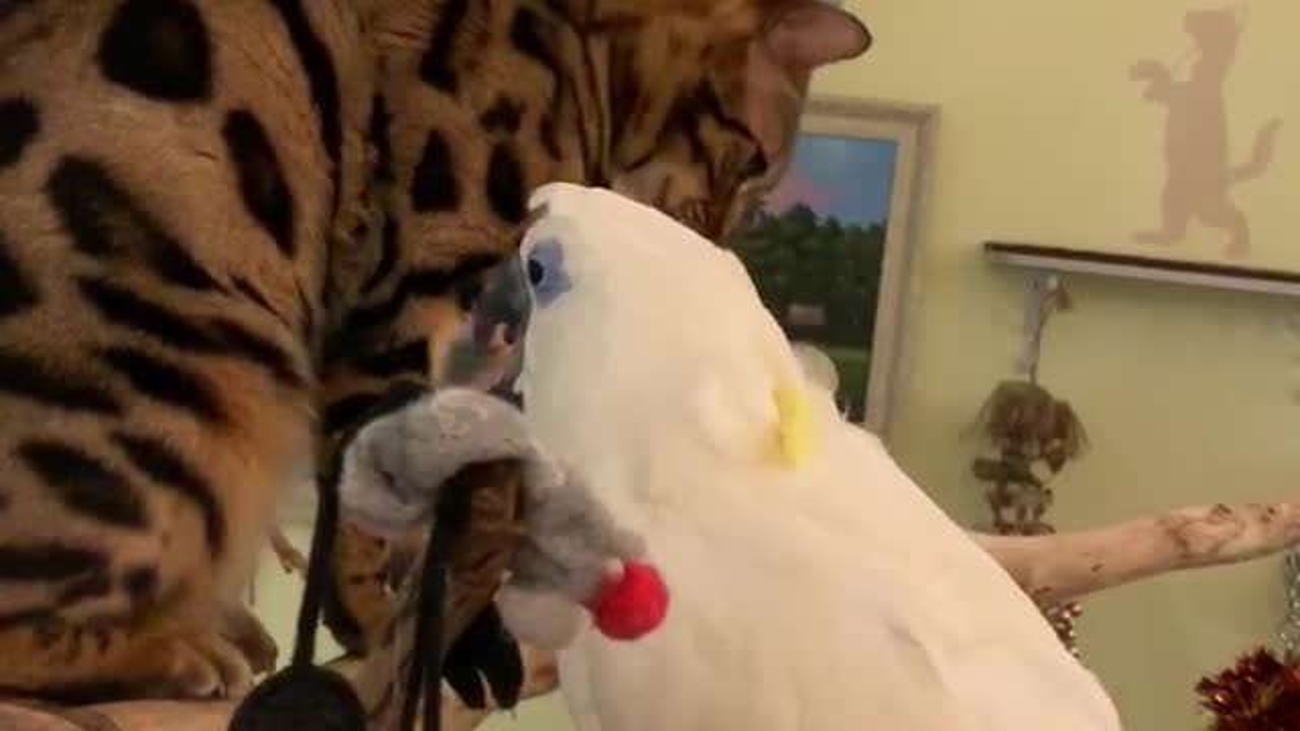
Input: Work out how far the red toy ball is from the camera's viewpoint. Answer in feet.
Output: Approx. 3.5 ft.
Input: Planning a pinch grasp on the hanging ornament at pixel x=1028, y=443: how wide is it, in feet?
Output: Approx. 0.3 ft.
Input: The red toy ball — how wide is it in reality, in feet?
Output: Approx. 0.1 ft.
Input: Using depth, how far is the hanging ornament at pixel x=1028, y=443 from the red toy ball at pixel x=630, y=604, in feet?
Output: Approx. 6.9 ft.
